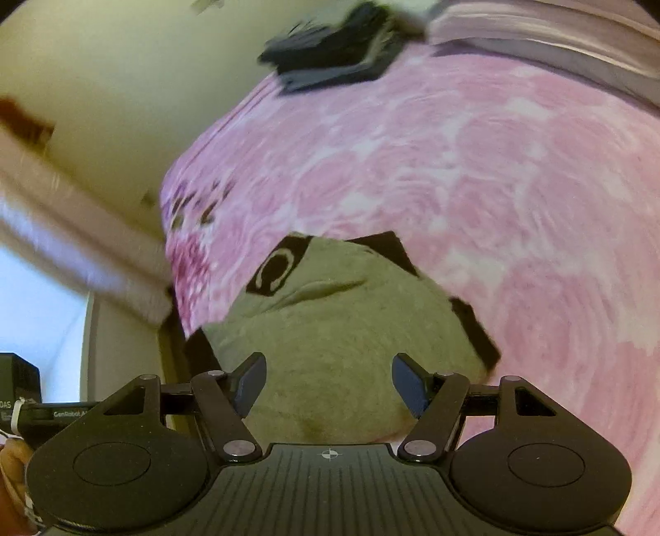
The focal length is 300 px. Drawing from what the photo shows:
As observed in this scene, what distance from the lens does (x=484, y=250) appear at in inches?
11.66

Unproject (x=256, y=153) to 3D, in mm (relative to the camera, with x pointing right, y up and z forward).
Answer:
(-149, 310, 669)

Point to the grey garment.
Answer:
(330,342)

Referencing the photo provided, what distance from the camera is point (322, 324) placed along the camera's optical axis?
0.915 feet

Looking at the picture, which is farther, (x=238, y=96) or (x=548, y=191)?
(x=238, y=96)

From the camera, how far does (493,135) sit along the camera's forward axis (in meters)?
0.365

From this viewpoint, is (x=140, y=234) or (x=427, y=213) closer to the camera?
(x=427, y=213)

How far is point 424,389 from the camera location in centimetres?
9.2

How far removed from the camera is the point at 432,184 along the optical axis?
0.375 m

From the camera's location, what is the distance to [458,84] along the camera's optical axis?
46.8cm

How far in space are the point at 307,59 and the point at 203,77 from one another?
1.131m

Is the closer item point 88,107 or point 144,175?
point 88,107

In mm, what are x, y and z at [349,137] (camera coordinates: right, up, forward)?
(51, 277, 529)

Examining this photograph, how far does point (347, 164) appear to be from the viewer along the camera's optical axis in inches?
18.95

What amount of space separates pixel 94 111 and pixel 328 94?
4.550 ft

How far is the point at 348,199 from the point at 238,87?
1.540 metres

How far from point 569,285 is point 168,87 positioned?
1.842 metres

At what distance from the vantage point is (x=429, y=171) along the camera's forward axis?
38.9cm

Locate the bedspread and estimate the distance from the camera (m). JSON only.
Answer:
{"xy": [516, 206], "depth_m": 0.299}
